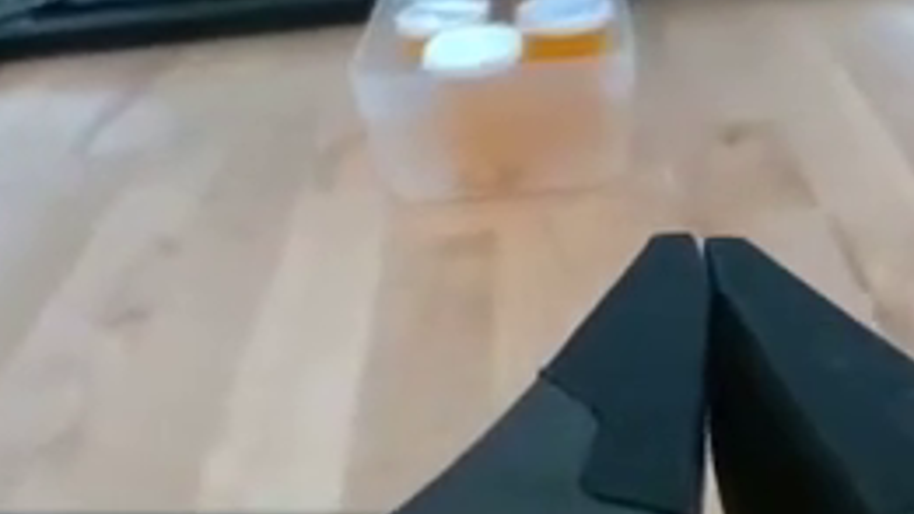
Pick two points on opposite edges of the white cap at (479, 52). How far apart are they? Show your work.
True span ≈ 4.4 cm
Opposite edges: (425, 52), (523, 52)
Apparent span = 523 - 425 = 98 px
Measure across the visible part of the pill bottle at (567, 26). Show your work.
True span ≈ 4.6 cm
Opposite edges: (516, 26), (614, 26)
Apparent span = 614 - 516 = 98 px
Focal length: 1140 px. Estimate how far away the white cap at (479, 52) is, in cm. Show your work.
Distance from the camera = focal length × true span / apparent span = 1140 × 4.4 / 98 = 51.2 cm
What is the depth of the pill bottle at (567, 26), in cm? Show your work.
Distance from the camera = focal length × true span / apparent span = 1140 × 4.6 / 98 = 53.5 cm
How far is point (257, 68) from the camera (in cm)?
69.1
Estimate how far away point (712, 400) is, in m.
0.089
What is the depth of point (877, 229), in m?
0.463
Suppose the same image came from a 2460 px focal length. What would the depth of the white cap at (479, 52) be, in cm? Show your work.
Distance from the camera = focal length × true span / apparent span = 2460 × 4.4 / 98 = 110.4 cm
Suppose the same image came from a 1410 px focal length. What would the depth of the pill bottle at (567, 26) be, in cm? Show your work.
Distance from the camera = focal length × true span / apparent span = 1410 × 4.6 / 98 = 66.2 cm
